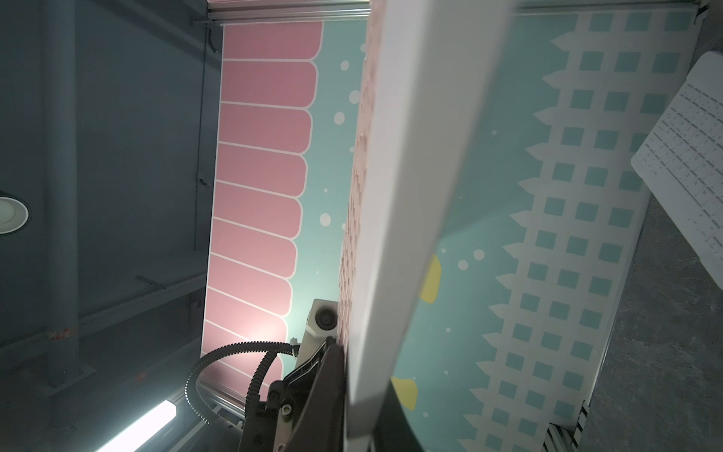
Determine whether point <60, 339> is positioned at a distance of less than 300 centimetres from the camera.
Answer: yes
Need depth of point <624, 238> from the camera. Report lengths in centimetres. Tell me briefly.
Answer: The z-distance from the camera to point <624, 238> is 43.9 centimetres.
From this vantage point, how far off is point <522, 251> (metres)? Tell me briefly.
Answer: The camera is separated from point <522, 251> by 0.493 metres.
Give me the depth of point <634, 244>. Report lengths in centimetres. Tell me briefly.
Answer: Looking through the camera, point <634, 244> is about 43.2 centimetres away.
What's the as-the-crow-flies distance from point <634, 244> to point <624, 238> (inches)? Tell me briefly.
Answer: In the real scene, point <634, 244> and point <624, 238> are separated by 0.6 inches, point to point.
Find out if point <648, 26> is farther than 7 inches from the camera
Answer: yes
